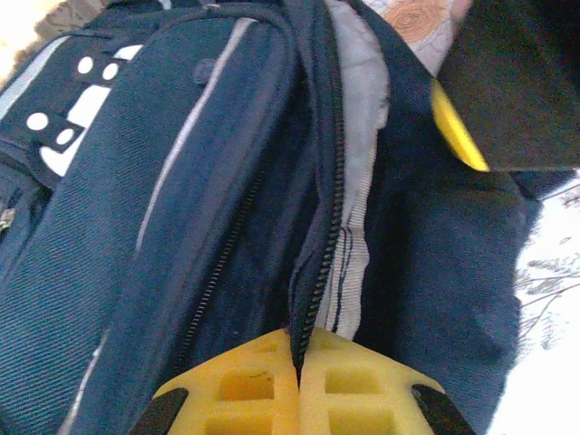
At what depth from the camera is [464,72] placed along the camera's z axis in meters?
0.105

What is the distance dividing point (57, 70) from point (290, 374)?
0.348m

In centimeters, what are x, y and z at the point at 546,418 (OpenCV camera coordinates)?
(9.7, 7.7, 13.4)

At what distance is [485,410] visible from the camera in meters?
0.113

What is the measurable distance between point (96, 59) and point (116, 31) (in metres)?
0.029

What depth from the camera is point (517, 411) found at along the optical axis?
13.8cm

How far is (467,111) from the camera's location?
11.0cm

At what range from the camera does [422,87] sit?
0.488 ft

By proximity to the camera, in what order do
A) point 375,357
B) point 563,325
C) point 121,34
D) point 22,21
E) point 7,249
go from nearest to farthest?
point 375,357
point 563,325
point 7,249
point 121,34
point 22,21

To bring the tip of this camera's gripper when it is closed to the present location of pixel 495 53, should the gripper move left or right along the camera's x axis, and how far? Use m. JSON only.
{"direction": "right", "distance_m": 0.053}

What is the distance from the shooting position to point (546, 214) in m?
0.161

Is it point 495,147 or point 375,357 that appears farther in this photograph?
point 495,147

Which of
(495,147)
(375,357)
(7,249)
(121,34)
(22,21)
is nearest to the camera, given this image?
(375,357)

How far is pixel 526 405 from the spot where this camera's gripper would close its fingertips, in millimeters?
108

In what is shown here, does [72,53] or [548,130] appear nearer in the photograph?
[548,130]

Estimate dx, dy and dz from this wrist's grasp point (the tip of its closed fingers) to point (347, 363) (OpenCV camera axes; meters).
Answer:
(0.009, -0.005, -0.022)

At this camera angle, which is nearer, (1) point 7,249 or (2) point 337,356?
(2) point 337,356

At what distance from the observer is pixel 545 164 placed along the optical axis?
95 mm

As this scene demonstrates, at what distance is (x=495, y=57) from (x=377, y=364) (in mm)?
86

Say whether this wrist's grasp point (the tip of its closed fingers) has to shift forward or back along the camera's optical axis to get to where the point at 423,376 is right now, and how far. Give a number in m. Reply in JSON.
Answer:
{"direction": "back", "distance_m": 0.028}

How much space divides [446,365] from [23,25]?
0.524m

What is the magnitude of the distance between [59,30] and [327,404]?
0.516 metres

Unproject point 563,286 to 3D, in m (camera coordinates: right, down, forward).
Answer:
(0.114, 0.029, 0.148)

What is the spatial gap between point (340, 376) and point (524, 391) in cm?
11.4

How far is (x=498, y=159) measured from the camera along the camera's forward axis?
0.353ft

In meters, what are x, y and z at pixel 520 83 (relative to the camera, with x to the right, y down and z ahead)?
(0.060, -0.035, 0.092)

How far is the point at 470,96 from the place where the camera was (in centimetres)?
10.7
